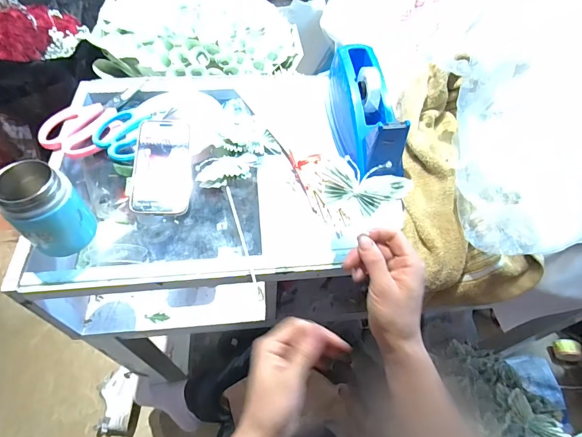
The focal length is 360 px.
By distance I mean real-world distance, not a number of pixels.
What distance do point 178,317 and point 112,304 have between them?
0.353 ft

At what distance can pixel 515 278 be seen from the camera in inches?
17.89

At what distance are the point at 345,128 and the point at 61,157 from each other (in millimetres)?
421

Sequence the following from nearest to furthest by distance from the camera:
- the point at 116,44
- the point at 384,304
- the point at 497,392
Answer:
the point at 384,304 < the point at 497,392 < the point at 116,44

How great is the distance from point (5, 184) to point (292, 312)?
0.409m

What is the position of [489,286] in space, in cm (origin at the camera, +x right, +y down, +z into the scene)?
(25.3, 8.7, 45.6)

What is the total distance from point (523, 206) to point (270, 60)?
0.645 m

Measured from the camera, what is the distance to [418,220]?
456mm

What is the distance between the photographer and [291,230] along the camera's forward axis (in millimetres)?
480

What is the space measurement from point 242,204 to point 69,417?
93.9 cm

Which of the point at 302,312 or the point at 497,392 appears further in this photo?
the point at 497,392

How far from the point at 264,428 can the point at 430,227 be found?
0.970 ft

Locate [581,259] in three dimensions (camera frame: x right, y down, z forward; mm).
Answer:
(371, 52, 458)

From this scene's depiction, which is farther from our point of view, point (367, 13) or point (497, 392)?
point (367, 13)

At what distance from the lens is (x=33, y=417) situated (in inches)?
38.98

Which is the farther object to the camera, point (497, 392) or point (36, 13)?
point (36, 13)

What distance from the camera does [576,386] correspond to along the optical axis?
1130 millimetres

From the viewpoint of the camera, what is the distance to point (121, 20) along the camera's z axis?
85.8cm

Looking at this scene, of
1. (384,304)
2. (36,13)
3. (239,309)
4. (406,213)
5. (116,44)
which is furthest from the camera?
(36,13)

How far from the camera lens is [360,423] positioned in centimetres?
59.7

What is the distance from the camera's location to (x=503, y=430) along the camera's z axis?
64.4 cm

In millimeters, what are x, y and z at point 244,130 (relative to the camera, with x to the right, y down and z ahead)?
(-71, -135, 551)

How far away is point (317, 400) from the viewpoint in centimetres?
52.8
